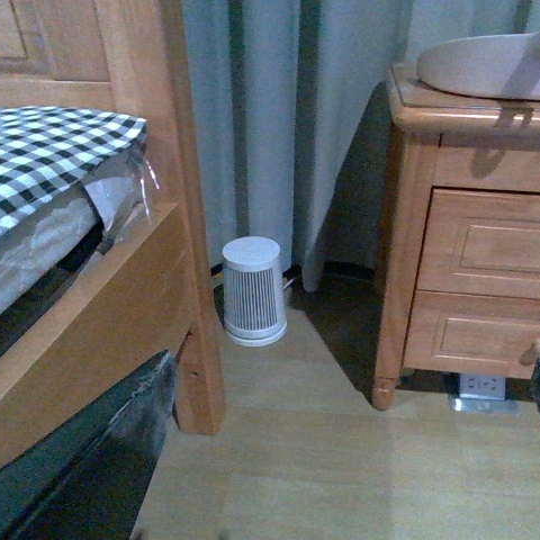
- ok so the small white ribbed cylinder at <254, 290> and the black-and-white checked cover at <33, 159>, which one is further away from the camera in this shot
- The small white ribbed cylinder.
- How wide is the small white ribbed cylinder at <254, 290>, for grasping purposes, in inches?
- 4.6 in.
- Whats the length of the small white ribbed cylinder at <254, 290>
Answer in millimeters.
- 219 mm.
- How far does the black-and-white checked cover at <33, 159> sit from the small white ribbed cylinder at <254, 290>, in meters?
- 0.563 m.
